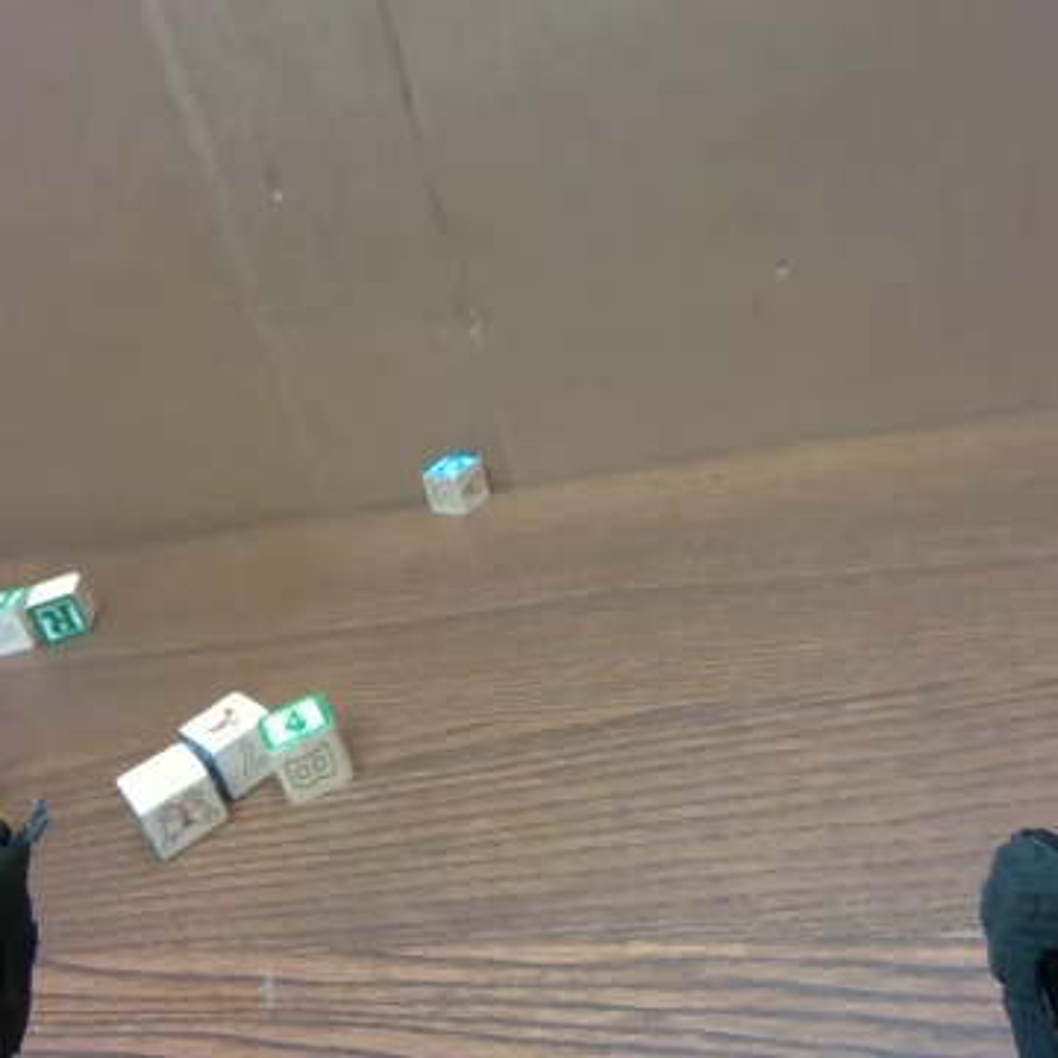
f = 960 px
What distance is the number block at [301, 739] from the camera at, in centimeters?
39 cm
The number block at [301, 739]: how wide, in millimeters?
28 mm
